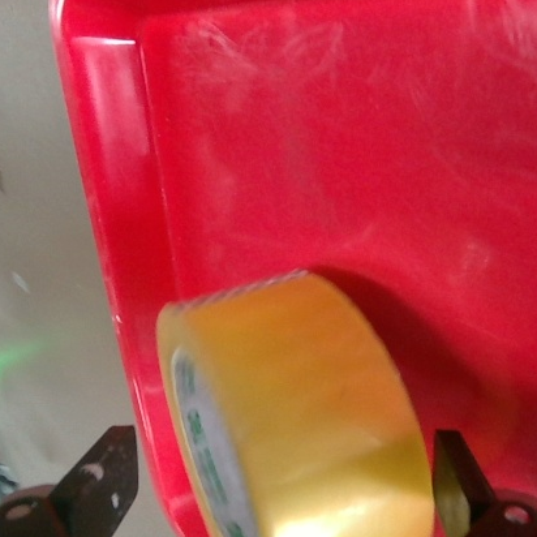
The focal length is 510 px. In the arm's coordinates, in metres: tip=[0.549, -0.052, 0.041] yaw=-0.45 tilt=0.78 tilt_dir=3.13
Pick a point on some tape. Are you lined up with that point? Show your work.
Tape: pixel (309, 425)
Going straight down, the gripper lands at: (290, 441)
Error right in the image ≈ 0.020 m
Error up in the image ≈ 0.026 m
Image right, in the arm's axes = (cos(yaw), sin(yaw)) = (cos(-0.45), sin(-0.45)) = (0.900, -0.435)
Image up, in the arm's axes = (-sin(yaw), cos(yaw)) = (0.435, 0.900)
Move = error right · image right + error up · image up = 0.020 · (0.900, -0.435) + 0.026 · (0.435, 0.900) = (0.029, 0.015) m
Target = tip + move = (0.549, -0.052) + (0.029, 0.015) = (0.578, -0.037) m
Length of the move = √(0.029² + 0.015²) = 0.033 m
Lined up (within 0.02 m)? 0.033 ≥ 0.02, so no
